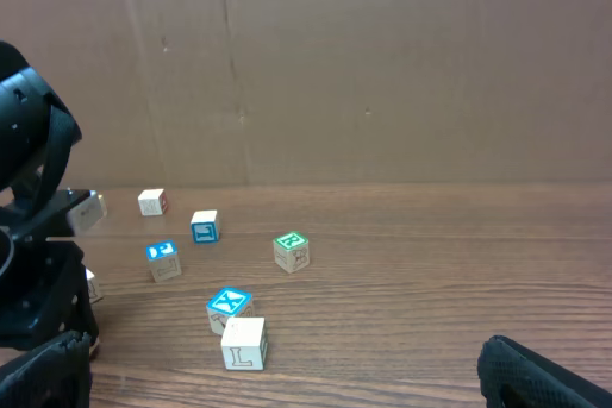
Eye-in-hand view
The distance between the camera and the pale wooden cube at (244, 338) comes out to 30 centimetres.
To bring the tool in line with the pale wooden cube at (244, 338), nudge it left.
